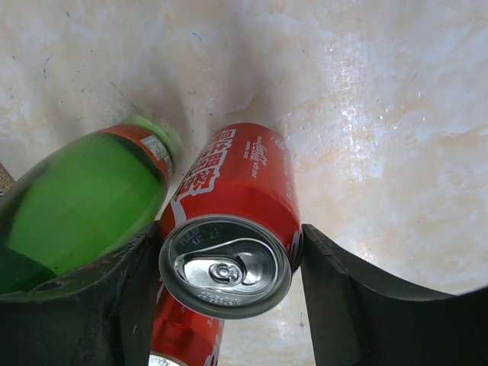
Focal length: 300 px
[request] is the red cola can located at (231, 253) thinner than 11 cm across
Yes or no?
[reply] yes
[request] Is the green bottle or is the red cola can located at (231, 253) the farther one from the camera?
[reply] green bottle
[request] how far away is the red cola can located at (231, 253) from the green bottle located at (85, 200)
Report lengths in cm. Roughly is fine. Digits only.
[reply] 7
